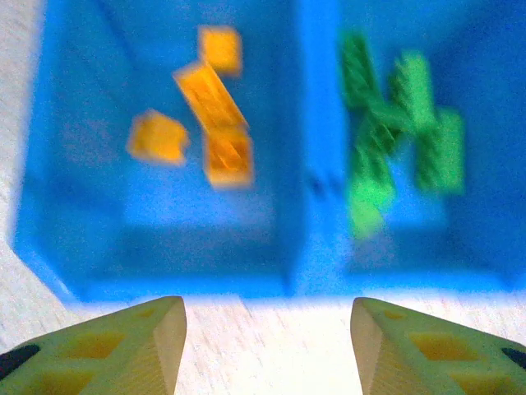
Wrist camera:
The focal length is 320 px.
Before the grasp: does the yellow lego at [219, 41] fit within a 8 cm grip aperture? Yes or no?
Yes.
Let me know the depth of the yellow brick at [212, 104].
Approx. 26.0 cm.
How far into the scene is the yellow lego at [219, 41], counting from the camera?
Approx. 27.2 cm.
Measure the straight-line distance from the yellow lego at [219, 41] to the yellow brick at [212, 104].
Approx. 5.9 cm.
